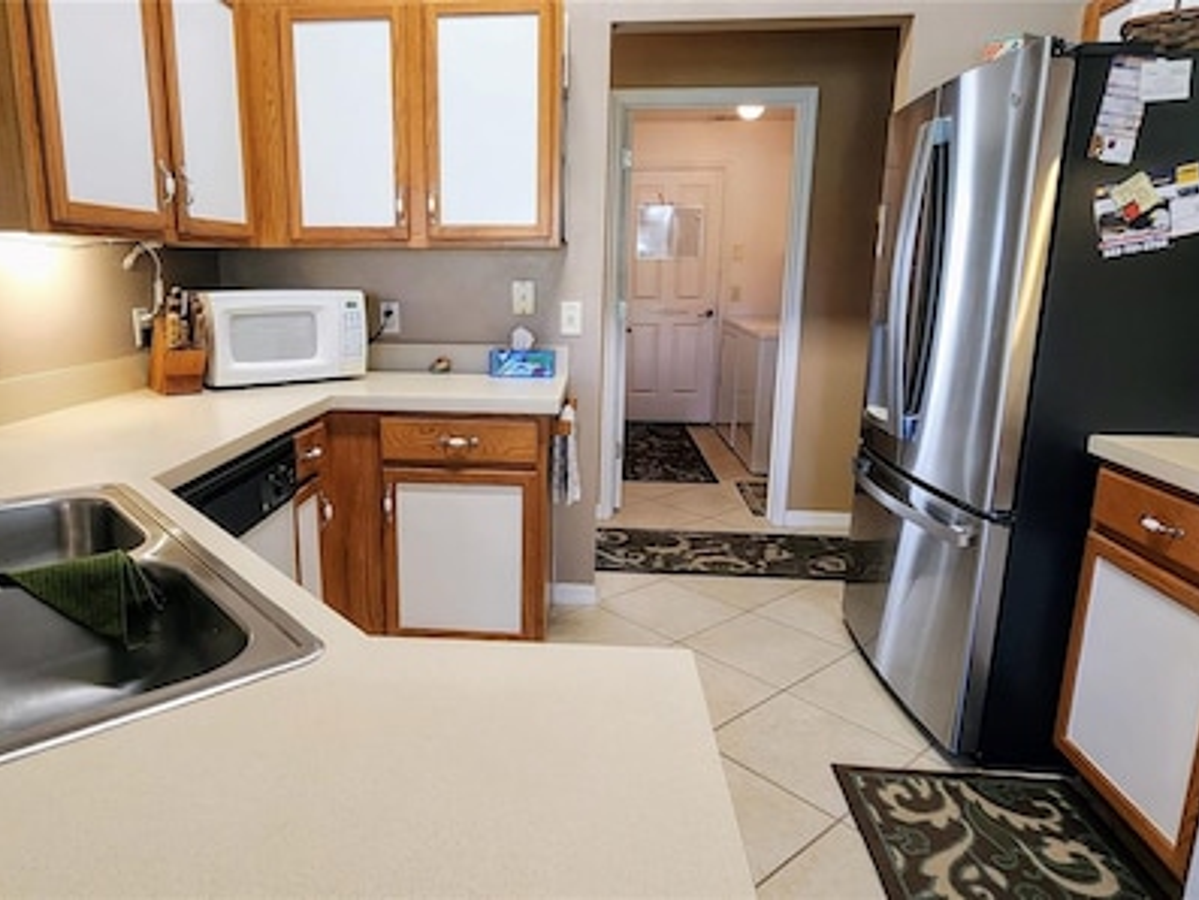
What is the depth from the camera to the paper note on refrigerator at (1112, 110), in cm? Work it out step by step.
Edges: (1133, 57), (1108, 164)
Physical size across the view ≈ 23.2 cm
Apparent size = sqrt((1133 - 1108)^2 + (164 - 57)^2) = 110 px
Focal length ≈ 810 px
Distance = focal length * physical size / apparent size = 810 * 23.2 / 110 = 170.8 cm
